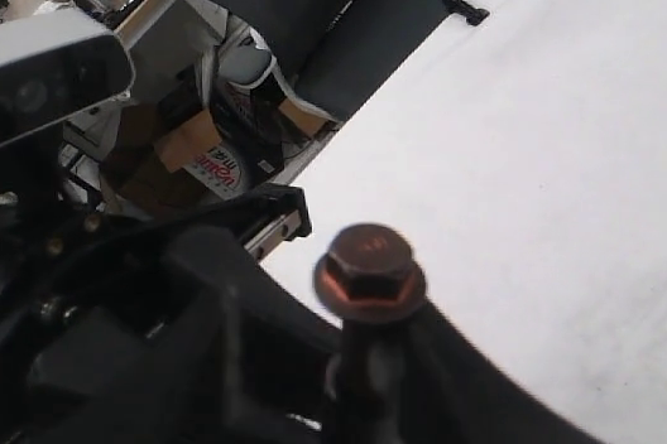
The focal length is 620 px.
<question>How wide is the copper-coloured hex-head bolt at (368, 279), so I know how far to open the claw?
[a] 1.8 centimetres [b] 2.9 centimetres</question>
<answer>[a] 1.8 centimetres</answer>
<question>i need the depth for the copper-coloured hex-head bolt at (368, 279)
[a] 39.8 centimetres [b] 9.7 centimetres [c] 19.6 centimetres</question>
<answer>[b] 9.7 centimetres</answer>
